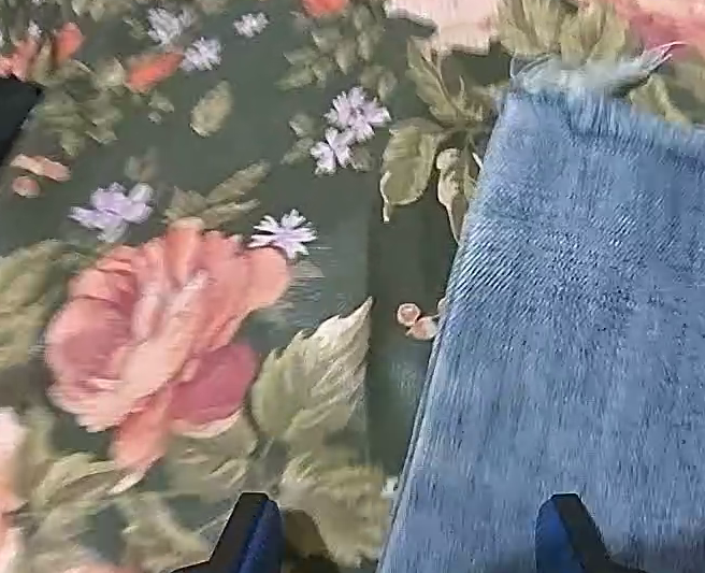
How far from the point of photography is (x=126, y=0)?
281 millimetres

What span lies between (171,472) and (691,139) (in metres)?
0.138

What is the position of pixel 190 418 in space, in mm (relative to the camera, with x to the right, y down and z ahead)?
(-35, 28, 136)

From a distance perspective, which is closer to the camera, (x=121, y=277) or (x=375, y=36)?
(x=121, y=277)

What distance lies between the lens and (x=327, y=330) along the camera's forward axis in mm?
135

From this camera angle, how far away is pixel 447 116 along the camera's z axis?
0.520ft

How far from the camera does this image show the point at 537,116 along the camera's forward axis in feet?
0.483

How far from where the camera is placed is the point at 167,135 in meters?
0.192

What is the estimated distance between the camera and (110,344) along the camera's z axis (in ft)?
0.490

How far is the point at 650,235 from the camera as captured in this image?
0.128m

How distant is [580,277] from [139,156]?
0.436 ft

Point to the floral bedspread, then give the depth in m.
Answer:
(167, 329), 0.147 m

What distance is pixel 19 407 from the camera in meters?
0.148

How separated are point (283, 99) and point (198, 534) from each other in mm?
117

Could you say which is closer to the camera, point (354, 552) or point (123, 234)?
point (354, 552)

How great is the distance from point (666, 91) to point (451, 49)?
5.8cm

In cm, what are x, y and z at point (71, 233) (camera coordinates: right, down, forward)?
(-8.1, -1.6, 17.9)

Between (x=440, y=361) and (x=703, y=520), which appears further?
(x=440, y=361)
